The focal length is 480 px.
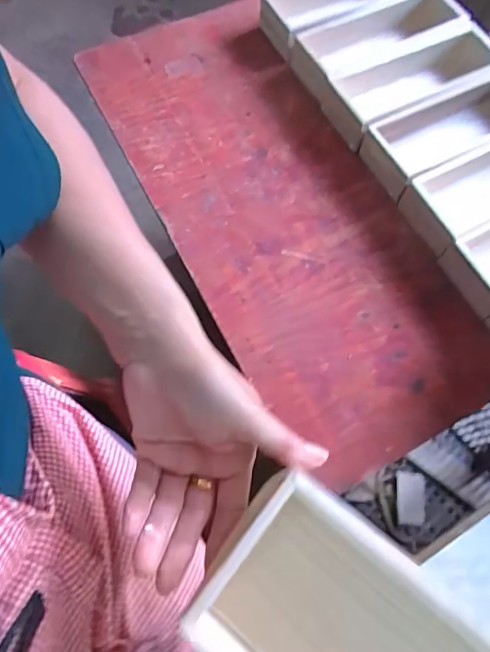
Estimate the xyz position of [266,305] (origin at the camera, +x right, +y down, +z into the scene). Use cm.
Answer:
(2.9, -2.9, 64.6)

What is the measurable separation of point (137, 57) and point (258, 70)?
0.208m

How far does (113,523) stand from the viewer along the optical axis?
37.8cm

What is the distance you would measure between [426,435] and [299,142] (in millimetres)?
479

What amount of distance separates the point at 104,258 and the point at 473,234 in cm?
50.5

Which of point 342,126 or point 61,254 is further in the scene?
point 342,126

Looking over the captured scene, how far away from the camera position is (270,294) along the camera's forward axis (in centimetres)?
65.1

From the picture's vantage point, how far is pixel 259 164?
72.5 centimetres

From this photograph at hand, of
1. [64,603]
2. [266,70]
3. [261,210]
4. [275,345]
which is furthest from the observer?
[266,70]

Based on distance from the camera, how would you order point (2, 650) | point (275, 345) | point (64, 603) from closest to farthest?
point (2, 650), point (64, 603), point (275, 345)

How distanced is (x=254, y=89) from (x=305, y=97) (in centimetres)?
8.8

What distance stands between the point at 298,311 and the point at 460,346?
22.3 cm

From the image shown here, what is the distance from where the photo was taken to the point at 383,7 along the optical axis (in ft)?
2.524

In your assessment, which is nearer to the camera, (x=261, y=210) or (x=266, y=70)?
(x=261, y=210)

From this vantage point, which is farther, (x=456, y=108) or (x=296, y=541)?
(x=456, y=108)

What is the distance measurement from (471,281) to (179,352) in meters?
0.481

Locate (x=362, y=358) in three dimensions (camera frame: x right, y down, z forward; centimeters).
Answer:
(14.9, 4.1, 60.7)

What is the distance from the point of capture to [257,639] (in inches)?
11.68

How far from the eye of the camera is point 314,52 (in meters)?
0.739

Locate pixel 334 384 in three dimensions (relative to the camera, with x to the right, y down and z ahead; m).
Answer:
(0.114, 0.074, 0.610)

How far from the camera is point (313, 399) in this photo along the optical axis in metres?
0.614

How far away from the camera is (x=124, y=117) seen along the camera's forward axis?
0.735 metres

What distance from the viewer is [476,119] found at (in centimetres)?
79.0
